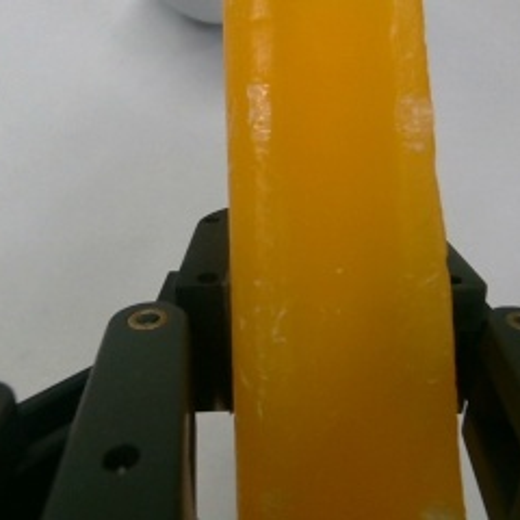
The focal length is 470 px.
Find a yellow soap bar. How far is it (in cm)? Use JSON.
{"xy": [341, 293], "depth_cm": 7.2}
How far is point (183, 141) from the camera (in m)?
0.24
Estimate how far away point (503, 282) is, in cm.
22.1
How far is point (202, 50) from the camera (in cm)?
25.5
